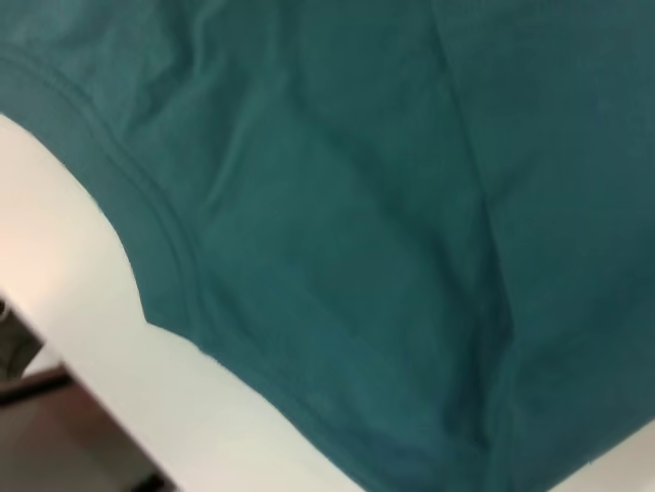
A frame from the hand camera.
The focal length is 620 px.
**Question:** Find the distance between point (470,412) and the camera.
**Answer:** Somewhere near 21.0cm.

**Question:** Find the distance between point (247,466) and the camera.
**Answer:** Somewhere near 23.6cm.

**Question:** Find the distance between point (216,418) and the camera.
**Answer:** Somewhere near 23.9cm.

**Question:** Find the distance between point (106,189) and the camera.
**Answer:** Somewhere near 24.2cm.

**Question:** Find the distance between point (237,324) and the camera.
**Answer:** Somewhere near 22.9cm.

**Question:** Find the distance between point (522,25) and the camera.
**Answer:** Somewhere near 20.8cm.

